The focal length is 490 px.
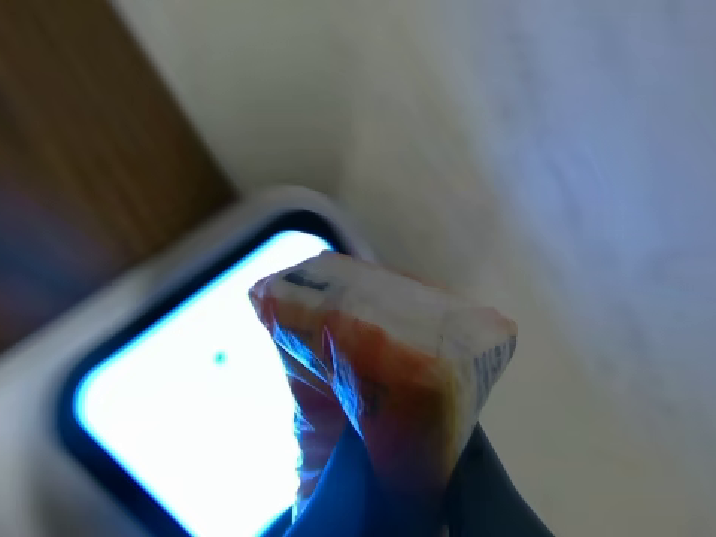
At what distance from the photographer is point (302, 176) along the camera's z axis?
0.204 m

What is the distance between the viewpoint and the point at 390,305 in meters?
0.087

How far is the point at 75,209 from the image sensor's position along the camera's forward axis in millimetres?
176

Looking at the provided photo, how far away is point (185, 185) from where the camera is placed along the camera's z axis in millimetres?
207

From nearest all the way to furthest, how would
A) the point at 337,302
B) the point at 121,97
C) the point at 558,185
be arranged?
the point at 337,302 → the point at 558,185 → the point at 121,97

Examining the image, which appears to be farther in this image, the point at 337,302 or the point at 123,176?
the point at 123,176

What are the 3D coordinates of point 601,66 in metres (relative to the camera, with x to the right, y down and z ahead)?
(0.067, -0.055, 0.127)

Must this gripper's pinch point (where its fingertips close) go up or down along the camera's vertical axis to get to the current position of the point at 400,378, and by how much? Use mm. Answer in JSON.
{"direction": "up", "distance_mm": 18}

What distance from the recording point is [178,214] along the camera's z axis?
0.202 metres

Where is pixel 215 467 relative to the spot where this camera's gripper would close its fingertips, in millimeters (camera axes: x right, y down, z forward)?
(-43, 17, 33)

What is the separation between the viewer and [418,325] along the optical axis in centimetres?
8.0

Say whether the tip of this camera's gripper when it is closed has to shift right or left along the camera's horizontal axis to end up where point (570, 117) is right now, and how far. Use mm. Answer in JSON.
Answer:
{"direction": "right", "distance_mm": 56}

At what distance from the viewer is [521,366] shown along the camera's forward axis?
0.667 ft

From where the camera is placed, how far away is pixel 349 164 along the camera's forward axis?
188mm

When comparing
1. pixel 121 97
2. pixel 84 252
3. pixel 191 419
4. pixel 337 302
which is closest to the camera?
pixel 337 302

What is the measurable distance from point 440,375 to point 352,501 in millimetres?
21

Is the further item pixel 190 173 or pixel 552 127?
pixel 190 173

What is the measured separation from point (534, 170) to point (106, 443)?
14.0 centimetres

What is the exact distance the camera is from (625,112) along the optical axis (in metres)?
0.130

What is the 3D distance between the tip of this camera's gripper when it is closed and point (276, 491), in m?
0.058

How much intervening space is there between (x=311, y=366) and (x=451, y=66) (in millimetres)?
105

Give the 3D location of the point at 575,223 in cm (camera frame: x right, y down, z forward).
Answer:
(7.2, -1.5, 15.5)

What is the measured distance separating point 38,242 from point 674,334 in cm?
21.7

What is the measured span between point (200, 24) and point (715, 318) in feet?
0.693

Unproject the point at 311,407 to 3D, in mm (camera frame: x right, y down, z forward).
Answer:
(-10, 29, 103)

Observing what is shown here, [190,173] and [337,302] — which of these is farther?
[190,173]
